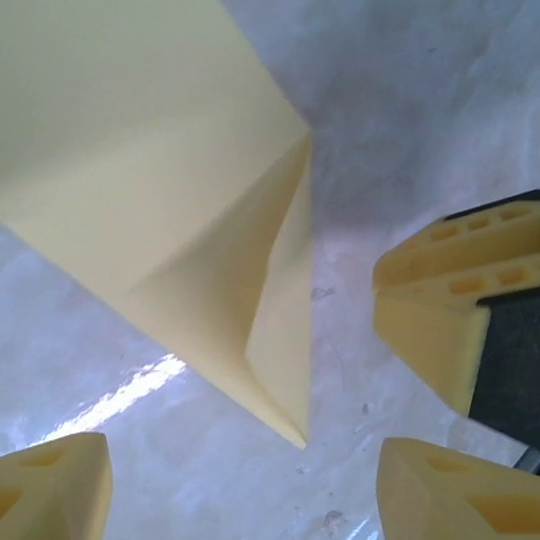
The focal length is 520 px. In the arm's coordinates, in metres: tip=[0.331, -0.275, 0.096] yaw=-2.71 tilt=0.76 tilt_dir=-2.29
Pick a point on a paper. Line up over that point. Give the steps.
Paper: pixel (104, 112)
Where the gripper would land: (64, 349)
Offset right in the picture ≈ 0.015 m
Offset up in the picture ≈ 0.069 m
Picture right, in the arm's axes = (cos(yaw), sin(yaw)) = (cos(-2.71), sin(-2.71)) = (-0.908, -0.418)
Picture up, in the arm's axes = (-sin(yaw), cos(yaw)) = (0.418, -0.908)
Move = offset right · picture right + offset up · picture up = 0.015 · (-0.908, -0.418) + 0.069 · (0.418, -0.908) = (0.015, -0.069) m
New position = tip + move = (0.331, -0.275) + (0.015, -0.069) = (0.346, -0.344) m
Length of the move = √(0.015² + (-0.069)²) = 0.071 m
Lined up already (within 0.02 m)? 0.071 ≥ 0.02, so no
